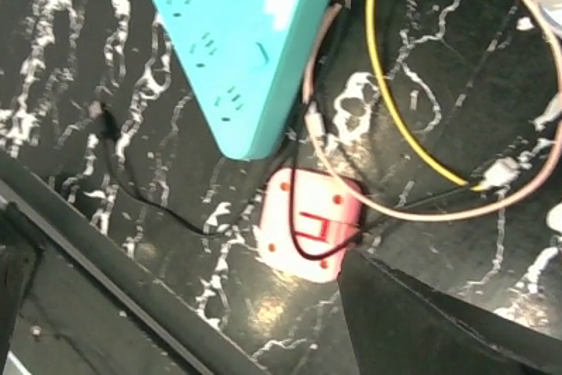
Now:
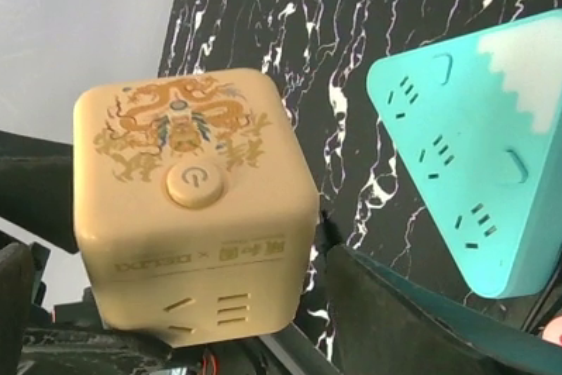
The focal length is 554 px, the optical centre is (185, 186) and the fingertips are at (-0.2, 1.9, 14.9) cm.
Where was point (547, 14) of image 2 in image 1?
out of view
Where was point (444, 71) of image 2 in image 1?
out of view
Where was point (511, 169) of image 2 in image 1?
[258, 58]
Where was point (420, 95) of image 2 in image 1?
out of view
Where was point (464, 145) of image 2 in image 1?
[225, 40]
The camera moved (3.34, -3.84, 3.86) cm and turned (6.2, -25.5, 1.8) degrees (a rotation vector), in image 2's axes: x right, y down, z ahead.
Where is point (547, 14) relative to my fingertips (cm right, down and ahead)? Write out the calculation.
Same point in image 1: out of view, so can't triangulate
Depth: about 22.6 cm
Right of the camera: about 15.0 cm
Down from the camera: about -7.1 cm
From the fingertips = (right, down, depth) - fingertips = (15.0, -7.1, 22.6) - (-0.2, 1.9, 14.9) = (15.2, -9.0, 7.7) cm
Between the fingers? no
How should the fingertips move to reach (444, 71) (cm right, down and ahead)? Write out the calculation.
Same point in image 1: out of view, so can't triangulate
Depth: about 27.9 cm
Right of the camera = (x - centre x) * depth / focal length = (444 - 185) * 27.9 / 554 = 13.0 cm
Down from the camera = (y - centre y) * depth / focal length = (71 - 186) * 27.9 / 554 = -5.8 cm
From the fingertips = (right, down, depth) - fingertips = (13.0, -5.8, 27.9) - (-0.2, 1.9, 14.9) = (13.2, -7.7, 13.0) cm
Between the fingers? no
